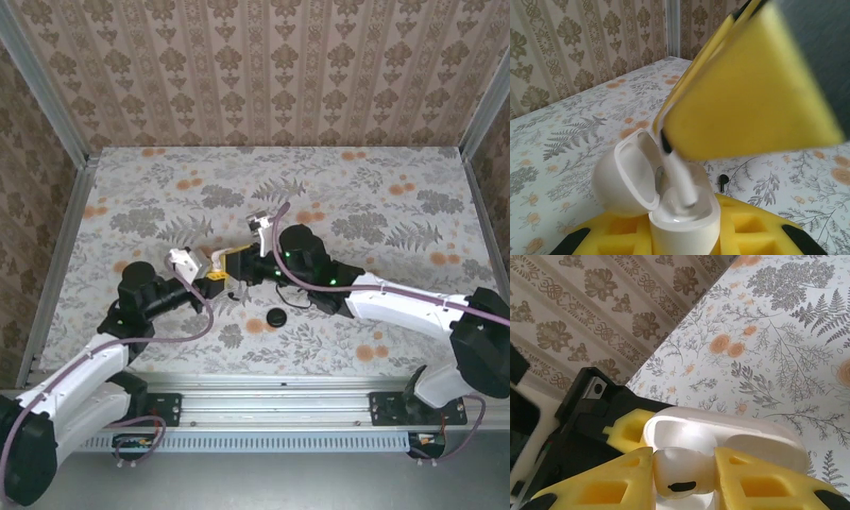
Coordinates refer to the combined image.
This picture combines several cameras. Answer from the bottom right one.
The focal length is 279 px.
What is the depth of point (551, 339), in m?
0.559
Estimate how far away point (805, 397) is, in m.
0.321
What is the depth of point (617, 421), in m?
0.130
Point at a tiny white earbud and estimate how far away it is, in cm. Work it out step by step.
Position in the image: (680, 468)
Endpoints: (684, 449), (684, 496)
Size in pixels = 496 − 449 = 47 px
Real size ≈ 1.3 cm
Depth = focal length × real size ÷ size in pixels = 279 × 1.3 ÷ 47 = 7.7 cm
